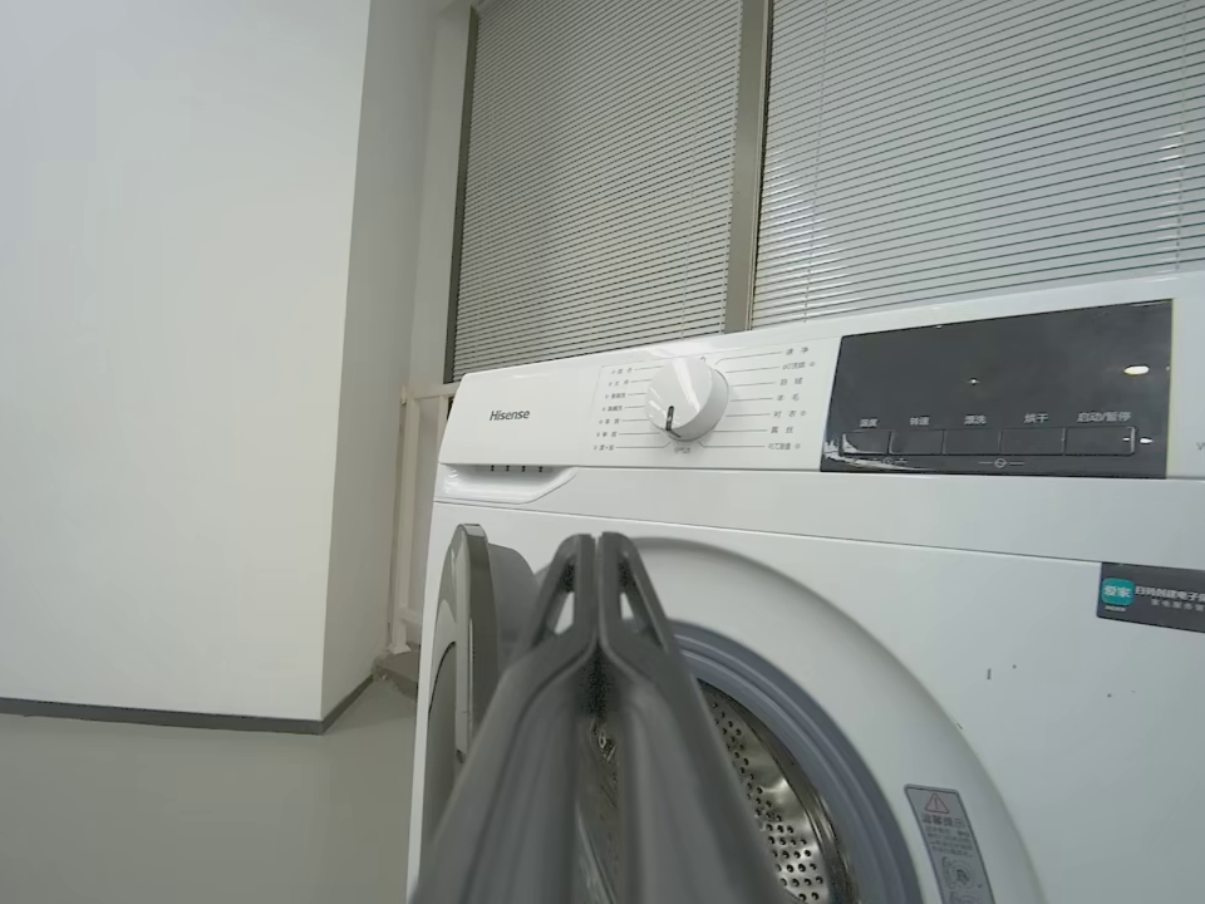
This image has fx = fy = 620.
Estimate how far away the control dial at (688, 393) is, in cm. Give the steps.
True size ≈ 5.1 cm
Endpoints: (662, 428), (709, 367)
Size in the image = sqrt((709 - 662)^2 + (428 - 367)^2) = 77 px
Depth = focal length * true size / size in the image = 620 * 5.1 / 77 = 41.1 cm
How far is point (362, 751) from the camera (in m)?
1.58
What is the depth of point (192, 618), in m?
1.54
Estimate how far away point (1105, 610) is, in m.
0.25
